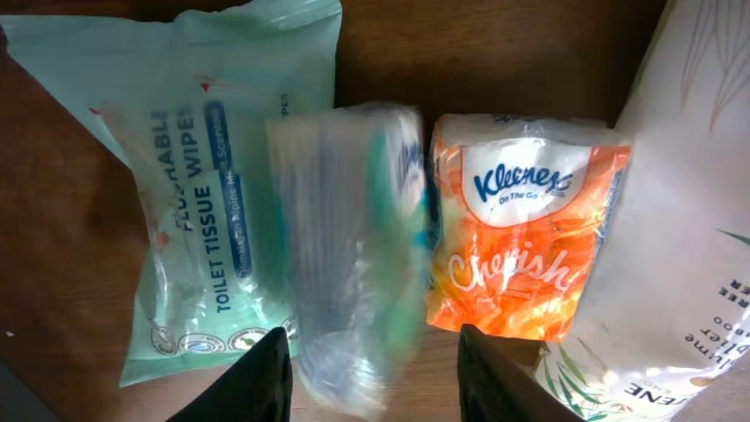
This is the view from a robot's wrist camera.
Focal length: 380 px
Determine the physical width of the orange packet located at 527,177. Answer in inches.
The orange packet located at 527,177 measures 1.9 in across.
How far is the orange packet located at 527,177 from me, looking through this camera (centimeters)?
From the viewpoint of this photo, the orange packet located at 527,177 is 10.1 cm away.
